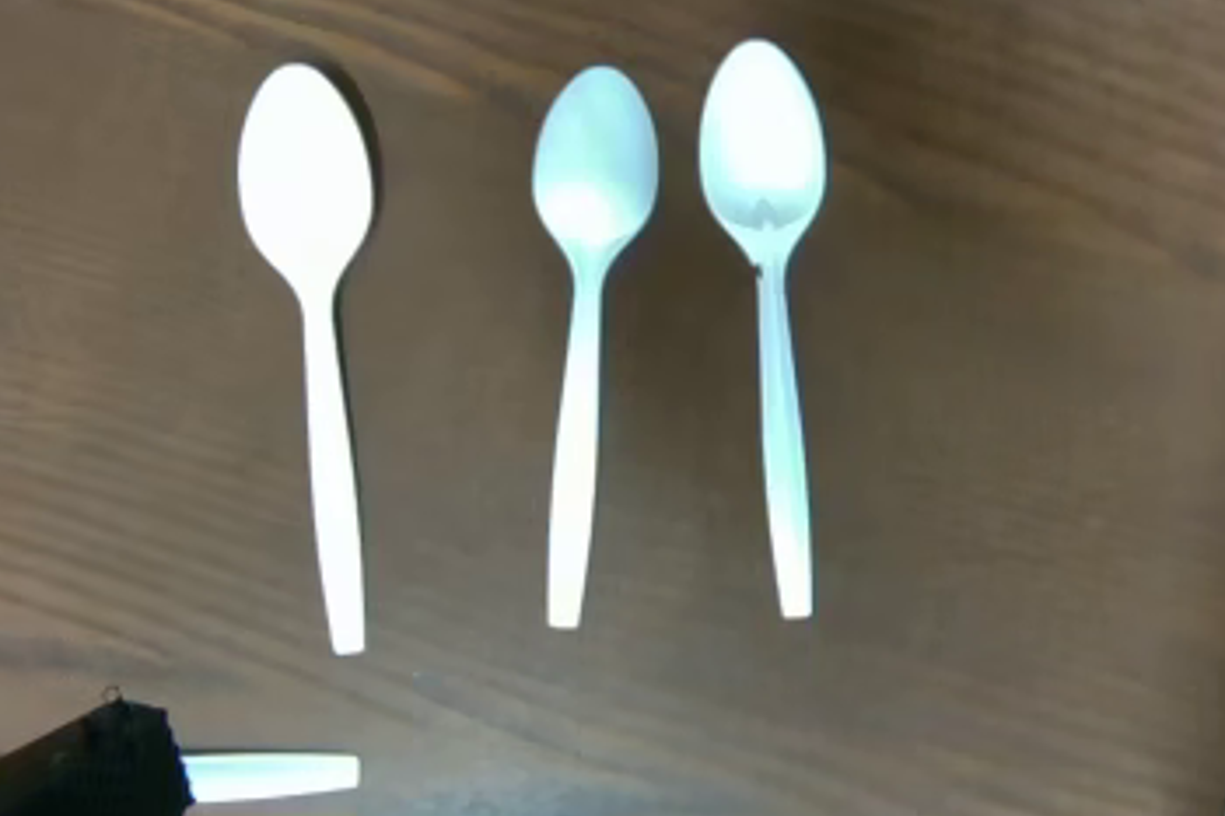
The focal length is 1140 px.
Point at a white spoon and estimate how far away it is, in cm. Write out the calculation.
Position in the image: (309, 173)
Endpoints: (292, 64), (357, 649)
Span in pixels = sqrt((357 - 292)**2 + (649 - 64)**2) = 589 px
True span ~ 17.1 cm
Depth = focal length * true span / span in pixels = 1140 * 17.1 / 589 = 33.1 cm
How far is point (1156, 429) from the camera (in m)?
0.340
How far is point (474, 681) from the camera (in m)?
0.317
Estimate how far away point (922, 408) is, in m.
0.338
